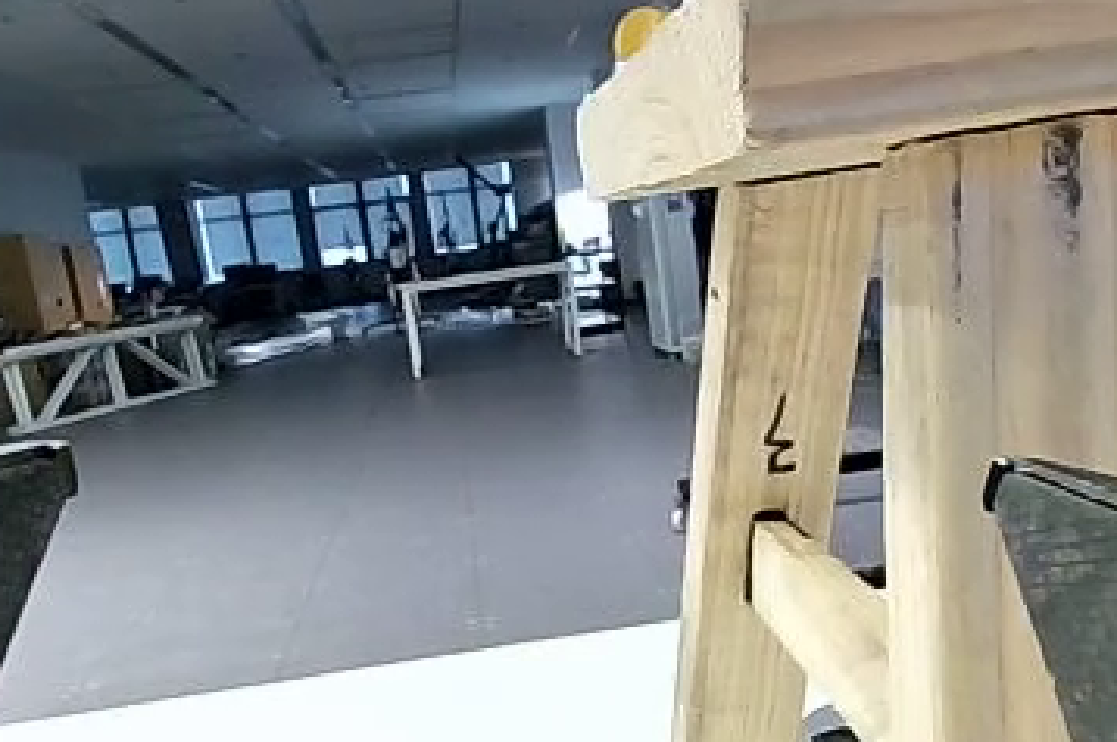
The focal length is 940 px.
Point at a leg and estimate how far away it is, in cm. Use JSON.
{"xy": [797, 238], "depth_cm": 22.8}
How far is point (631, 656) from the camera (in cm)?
44.7
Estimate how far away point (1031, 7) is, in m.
0.116
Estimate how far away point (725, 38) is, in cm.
11.9
